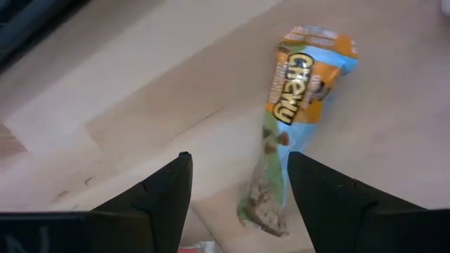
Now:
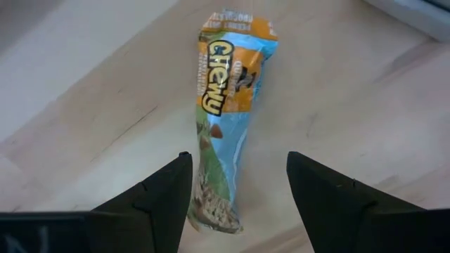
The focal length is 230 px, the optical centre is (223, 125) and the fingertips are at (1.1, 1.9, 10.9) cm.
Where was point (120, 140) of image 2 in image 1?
[187, 133]
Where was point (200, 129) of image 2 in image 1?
[267, 134]
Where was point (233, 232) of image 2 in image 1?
[279, 235]
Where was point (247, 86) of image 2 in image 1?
[319, 99]
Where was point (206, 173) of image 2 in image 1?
[266, 176]
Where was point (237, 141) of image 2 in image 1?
[299, 149]
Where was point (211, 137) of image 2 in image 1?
[278, 143]
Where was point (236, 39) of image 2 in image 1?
[317, 53]
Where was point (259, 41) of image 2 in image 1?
[340, 58]
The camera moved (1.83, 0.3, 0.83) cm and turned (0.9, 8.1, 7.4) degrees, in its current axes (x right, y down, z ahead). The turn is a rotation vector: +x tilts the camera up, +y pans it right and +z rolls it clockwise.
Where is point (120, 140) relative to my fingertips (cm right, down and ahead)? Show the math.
Match in image 1: (187, 133)
Lens distortion: small
Without the rotation = (187, 133) rotated by (-0.9, -8.1, -7.4) degrees = (154, 144)
Disparity in x = 154 − 120 = 34 px
Pixels from centre = 154 − 223 = -69 px
Depth = (focal length × move right − pixels from centre × move ahead) ÷ disparity = (230 × 1.83 − (-69) × 0.83) ÷ 34 = (420.9 − (-57.27)) ÷ 34 = 478.17 ÷ 34 = 14.1 cm
Right of the camera = (x − centre x) × depth ÷ focal length = (120 − 223) × 14.1 ÷ 230 = -6.3 cm
Down from the camera = (y − centre y) × depth ÷ focal length = (140 − 125) × 14.1 ÷ 230 = 0.9 cm
From the fingertips = (right, down, depth) − fingertips = (-6.3, 0.9, 14.1) − (1.1, 1.9, 10.9) = (-7.4, -1.0, 3.2) cm
Would the fingertips close on that exact spot? no
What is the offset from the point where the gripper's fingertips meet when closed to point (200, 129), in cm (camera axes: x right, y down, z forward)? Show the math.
Match in image 1: (267, 134)
Lens distortion: small
Without the rotation = (267, 134) rotated by (-0.9, -8.1, -7.4) degrees = (235, 134)
Disparity in x = 235 − 200 = 35 px
Pixels from centre = 235 − 223 = 12 px
Depth = (focal length × move right − pixels from centre × move ahead) ÷ disparity = (230 × 1.83 − 12 × 0.83) ÷ 35 = (420.9 − 9.96) ÷ 35 = 410.94 ÷ 35 = 11.7 cm
Right of the camera = (x − centre x) × depth ÷ focal length = (200 − 223) × 11.7 ÷ 230 = -1.2 cm
Down from the camera = (y − centre y) × depth ÷ focal length = (129 − 125) × 11.7 ÷ 230 = 0.2 cm
From the fingertips = (right, down, depth) − fingertips = (-1.2, 0.2, 11.7) − (1.1, 1.9, 10.9) = (-2.3, -1.7, 0.8) cm
Would the fingertips close on that exact spot? maybe
